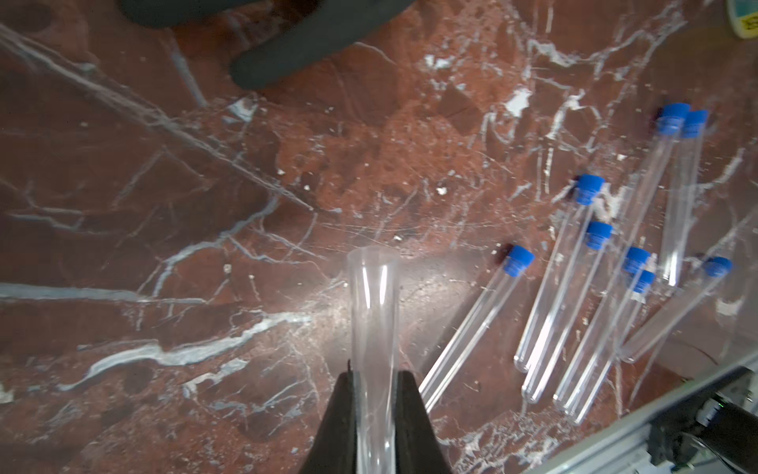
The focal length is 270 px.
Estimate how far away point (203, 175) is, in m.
0.134
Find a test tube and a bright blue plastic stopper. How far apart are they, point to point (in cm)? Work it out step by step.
Test tube: pixel (575, 222), depth ~ 22.1 cm
Bright blue plastic stopper: pixel (590, 183), depth ~ 20.3 cm
Gap across the image ~ 2.7 cm
Depth gap = 22.1 - 20.3 = 1.8 cm
Straight-line distance = sqrt(gap across the image**2 + depth gap**2) = sqrt(2.7**2 + 1.8**2) = 3.2 cm
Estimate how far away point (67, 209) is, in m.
0.121
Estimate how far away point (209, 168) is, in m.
0.134
